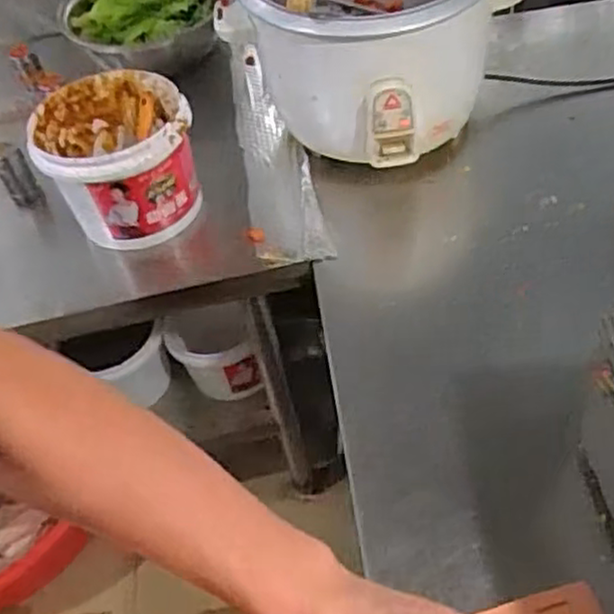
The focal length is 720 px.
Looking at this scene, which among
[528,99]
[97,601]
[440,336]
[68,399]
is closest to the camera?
[68,399]

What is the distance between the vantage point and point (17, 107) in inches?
46.09

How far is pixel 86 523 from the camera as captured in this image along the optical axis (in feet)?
1.35

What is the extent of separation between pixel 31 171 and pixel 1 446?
68.8cm

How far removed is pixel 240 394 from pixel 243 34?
63.7 centimetres

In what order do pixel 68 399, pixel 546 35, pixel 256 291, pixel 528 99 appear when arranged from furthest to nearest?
pixel 546 35 → pixel 528 99 → pixel 256 291 → pixel 68 399

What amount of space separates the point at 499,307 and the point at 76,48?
81.7 centimetres

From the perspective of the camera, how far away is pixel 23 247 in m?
0.99

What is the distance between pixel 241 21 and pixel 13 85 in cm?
49.2

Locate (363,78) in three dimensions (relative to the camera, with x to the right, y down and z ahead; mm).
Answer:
(69, -280, 858)

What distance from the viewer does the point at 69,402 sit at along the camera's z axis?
16.44 inches

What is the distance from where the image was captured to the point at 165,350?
1.27 meters

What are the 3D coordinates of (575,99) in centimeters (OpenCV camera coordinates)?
(39.0, -30.1, 99.9)

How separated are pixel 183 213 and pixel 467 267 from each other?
36.9cm

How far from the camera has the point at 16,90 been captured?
3.883 ft

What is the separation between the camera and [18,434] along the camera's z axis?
399mm

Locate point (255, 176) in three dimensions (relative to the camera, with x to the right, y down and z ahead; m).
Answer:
(-0.075, -0.192, 1.044)

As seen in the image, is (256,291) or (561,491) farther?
(256,291)

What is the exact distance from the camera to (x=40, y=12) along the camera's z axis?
4.158ft

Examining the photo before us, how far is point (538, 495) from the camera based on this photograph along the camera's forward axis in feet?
2.25

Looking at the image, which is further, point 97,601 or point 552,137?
point 97,601

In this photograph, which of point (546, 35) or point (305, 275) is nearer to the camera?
point (305, 275)

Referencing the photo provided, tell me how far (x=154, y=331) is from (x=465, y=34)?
2.322 ft
